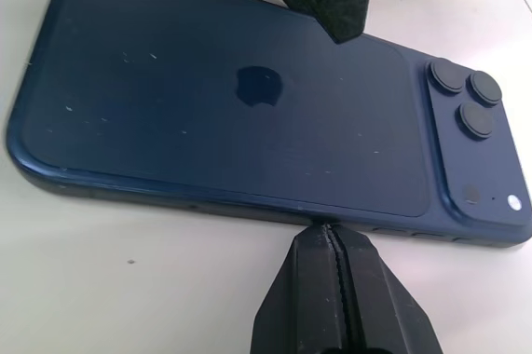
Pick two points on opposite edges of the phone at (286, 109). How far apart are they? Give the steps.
True size ≈ 15.5 cm
Edges: (24, 76), (511, 139)
Size in the image = √((511 - 24)² + (139 - 76)²) = 491 px
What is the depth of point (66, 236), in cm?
8.2
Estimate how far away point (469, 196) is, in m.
0.119
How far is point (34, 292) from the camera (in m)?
0.078
